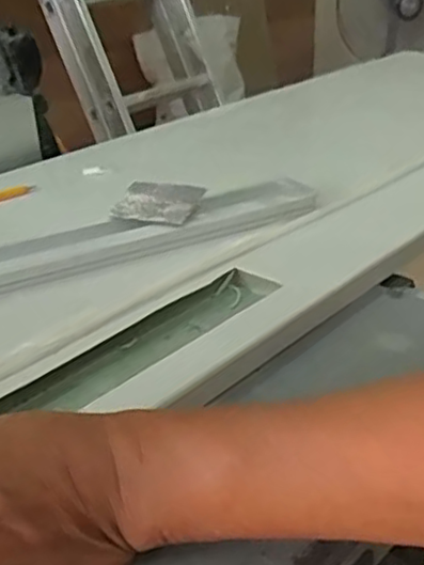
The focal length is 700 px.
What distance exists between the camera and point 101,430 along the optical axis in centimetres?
28.9

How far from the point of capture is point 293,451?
10.51 inches

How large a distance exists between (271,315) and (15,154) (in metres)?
0.394

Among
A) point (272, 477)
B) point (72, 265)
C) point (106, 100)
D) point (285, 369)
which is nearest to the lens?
point (272, 477)

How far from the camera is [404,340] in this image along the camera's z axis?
451 millimetres

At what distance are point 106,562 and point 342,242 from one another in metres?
0.328

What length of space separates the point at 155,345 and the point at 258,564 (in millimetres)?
176

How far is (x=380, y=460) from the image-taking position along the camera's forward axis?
254mm

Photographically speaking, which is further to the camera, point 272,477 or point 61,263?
point 61,263

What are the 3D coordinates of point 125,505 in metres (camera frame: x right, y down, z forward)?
(-0.035, 0.091, 0.279)

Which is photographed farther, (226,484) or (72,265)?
(72,265)

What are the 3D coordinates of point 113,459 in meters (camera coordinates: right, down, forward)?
(-0.040, 0.072, 0.280)

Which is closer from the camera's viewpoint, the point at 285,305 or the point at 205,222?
the point at 285,305

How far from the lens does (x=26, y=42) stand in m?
1.330

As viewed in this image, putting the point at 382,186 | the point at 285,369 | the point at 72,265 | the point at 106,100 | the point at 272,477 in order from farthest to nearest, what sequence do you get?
the point at 106,100, the point at 382,186, the point at 72,265, the point at 285,369, the point at 272,477

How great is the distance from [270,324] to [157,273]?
0.321 feet

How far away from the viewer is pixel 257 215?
56.0 cm

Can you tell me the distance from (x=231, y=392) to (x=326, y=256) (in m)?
0.154

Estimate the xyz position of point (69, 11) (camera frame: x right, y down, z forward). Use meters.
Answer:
(-0.332, -0.630, 1.671)

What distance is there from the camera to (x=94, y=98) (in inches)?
73.21

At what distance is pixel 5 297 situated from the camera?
1.534ft

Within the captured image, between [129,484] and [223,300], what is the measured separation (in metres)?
0.227

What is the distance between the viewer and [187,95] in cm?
181.0
